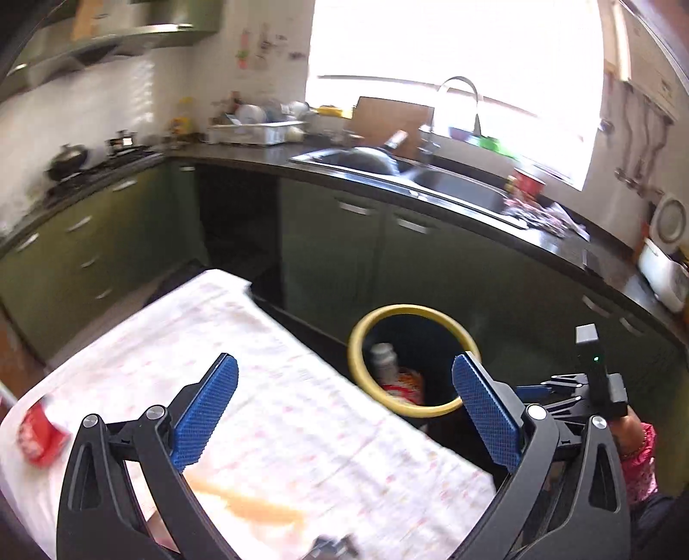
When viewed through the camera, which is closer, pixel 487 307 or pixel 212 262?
pixel 487 307

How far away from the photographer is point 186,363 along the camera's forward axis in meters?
0.318

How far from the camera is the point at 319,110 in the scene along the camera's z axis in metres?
1.180

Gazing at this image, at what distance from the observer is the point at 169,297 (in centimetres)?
38.0

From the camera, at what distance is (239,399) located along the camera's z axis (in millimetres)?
291

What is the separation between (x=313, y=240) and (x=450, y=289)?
498mm

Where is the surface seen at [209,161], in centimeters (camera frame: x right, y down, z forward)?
(-60.5, -55.7, 100.6)

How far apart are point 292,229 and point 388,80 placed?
898mm

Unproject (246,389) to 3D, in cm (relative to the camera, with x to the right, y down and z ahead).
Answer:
(-12.2, 13.5, 30.5)

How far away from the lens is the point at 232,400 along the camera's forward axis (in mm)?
289

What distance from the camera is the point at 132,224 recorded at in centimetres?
111.1

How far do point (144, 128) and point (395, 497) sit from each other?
88.05 inches

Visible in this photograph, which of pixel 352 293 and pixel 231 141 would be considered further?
pixel 231 141

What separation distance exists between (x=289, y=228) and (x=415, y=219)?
0.487m

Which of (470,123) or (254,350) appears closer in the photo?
(254,350)

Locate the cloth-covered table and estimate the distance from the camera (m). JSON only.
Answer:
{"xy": [275, 387], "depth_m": 0.312}

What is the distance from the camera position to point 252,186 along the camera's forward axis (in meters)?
0.952

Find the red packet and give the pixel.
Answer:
(38, 435)

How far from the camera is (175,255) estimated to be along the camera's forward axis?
58.43 inches
